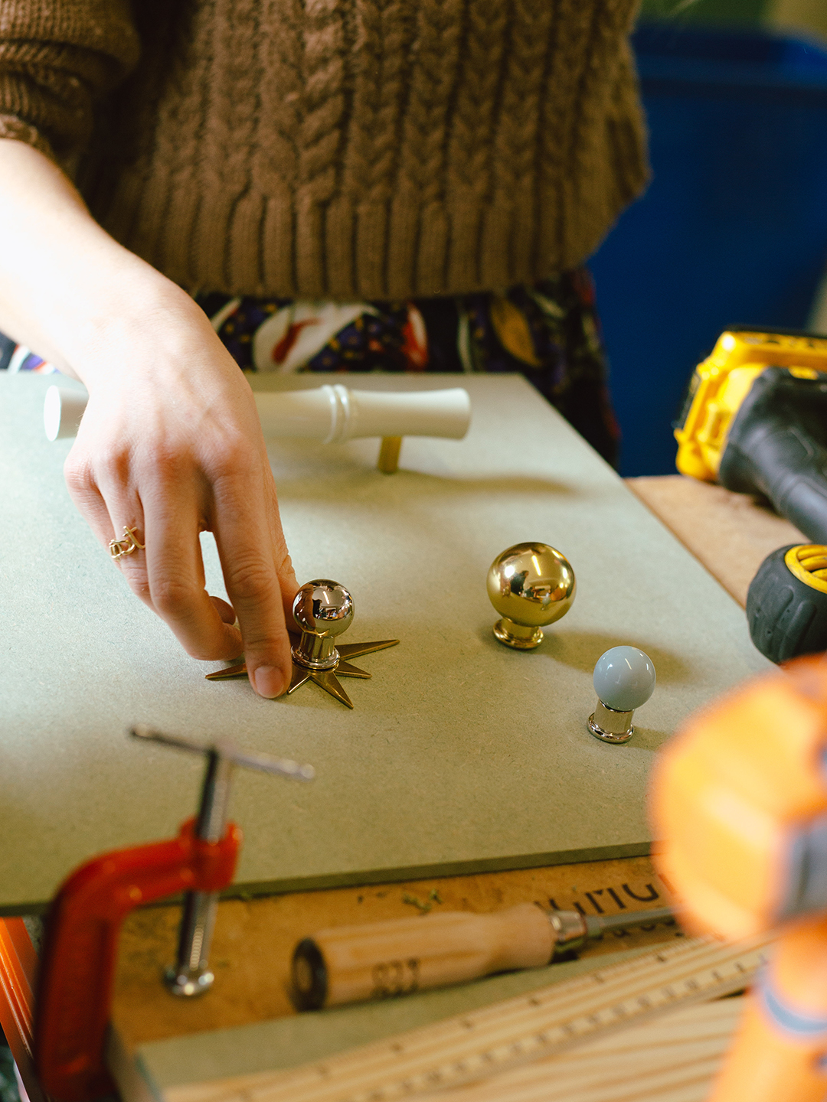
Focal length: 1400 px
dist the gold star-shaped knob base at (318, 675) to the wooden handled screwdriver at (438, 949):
6 inches.
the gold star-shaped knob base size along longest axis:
3 inches.
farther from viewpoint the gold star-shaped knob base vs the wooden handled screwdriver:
The gold star-shaped knob base.
